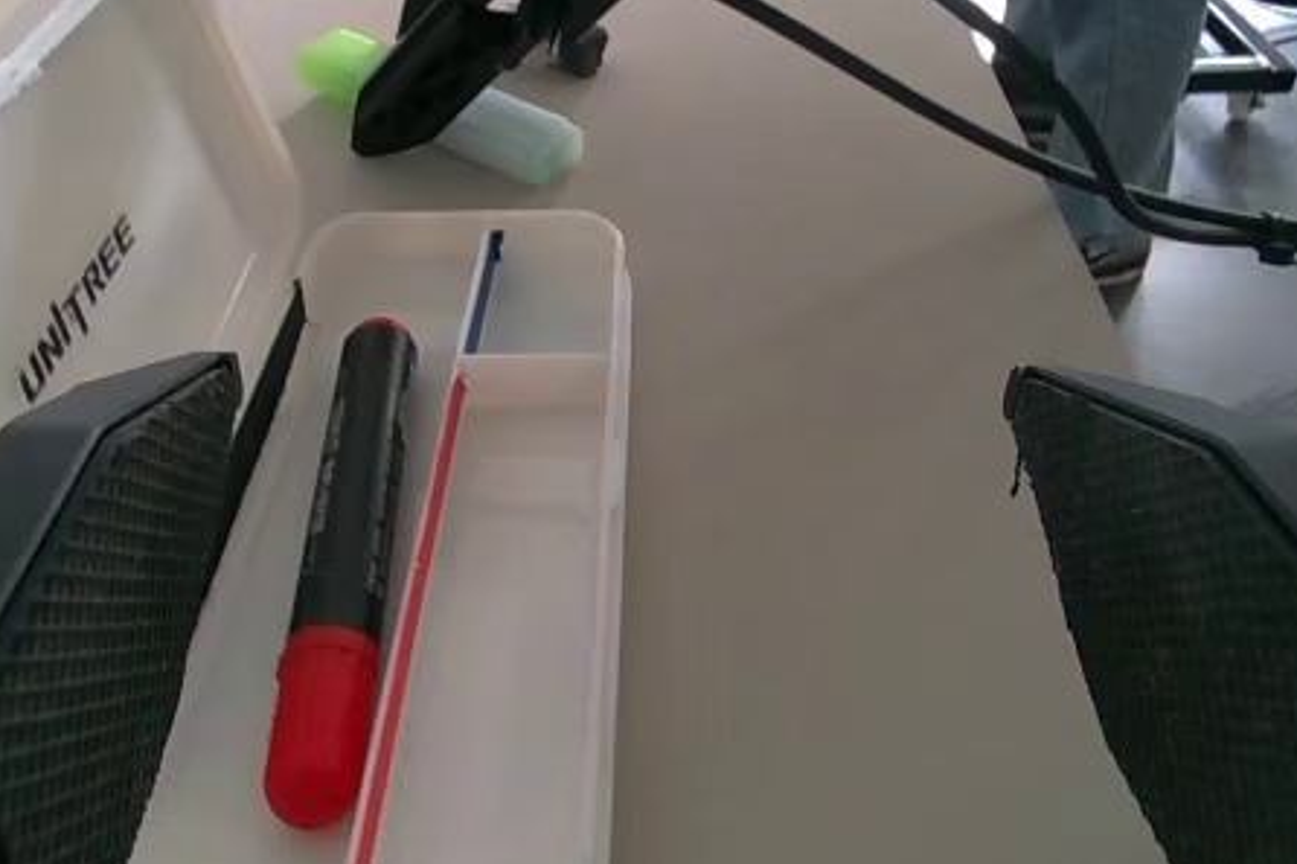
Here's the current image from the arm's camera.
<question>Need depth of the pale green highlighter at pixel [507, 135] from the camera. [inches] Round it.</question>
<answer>14 inches</answer>
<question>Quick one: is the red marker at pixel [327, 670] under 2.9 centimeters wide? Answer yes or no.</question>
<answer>yes</answer>
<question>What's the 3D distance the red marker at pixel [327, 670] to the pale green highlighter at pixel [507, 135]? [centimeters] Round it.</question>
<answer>19 centimeters</answer>
